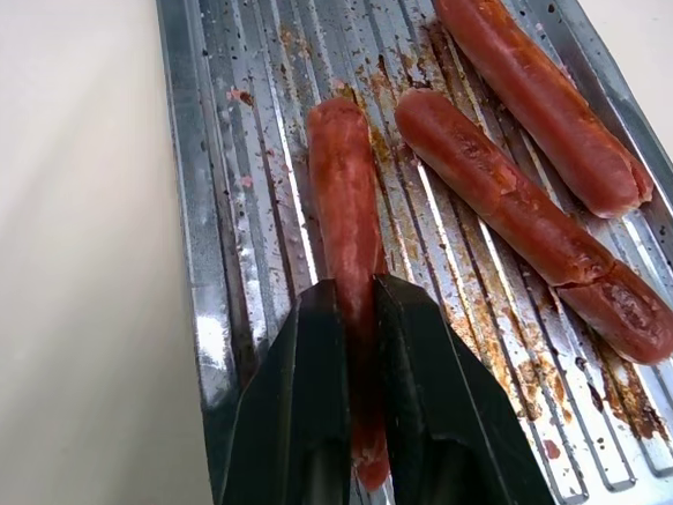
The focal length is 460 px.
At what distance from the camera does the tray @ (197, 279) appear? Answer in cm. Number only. 10.6
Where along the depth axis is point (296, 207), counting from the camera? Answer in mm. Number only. 120
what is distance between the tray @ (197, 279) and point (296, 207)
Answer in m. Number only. 0.031
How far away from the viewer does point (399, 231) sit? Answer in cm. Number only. 12.4
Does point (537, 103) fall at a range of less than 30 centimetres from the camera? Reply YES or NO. YES
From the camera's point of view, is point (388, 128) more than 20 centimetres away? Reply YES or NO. NO
